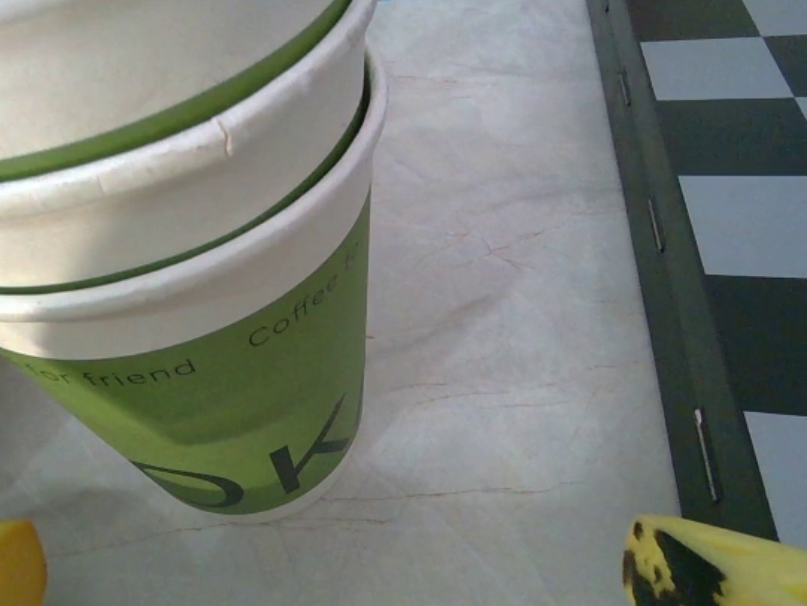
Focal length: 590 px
Relative to the end effector, the checkerboard at [719, 30] falls on the right.
In the pointing direction, the distance still to close between the jaws and the lidless green-and-cream paper cup at [215, 366] is 1.1 centimeters.
The lateral move that lines the hand up with the lidless green-and-cream paper cup at [215, 366] is 1.8 centimeters to the left.
The checkerboard at [719, 30] lies ahead of the gripper tips, along the gripper axis, by 17.5 centimeters.
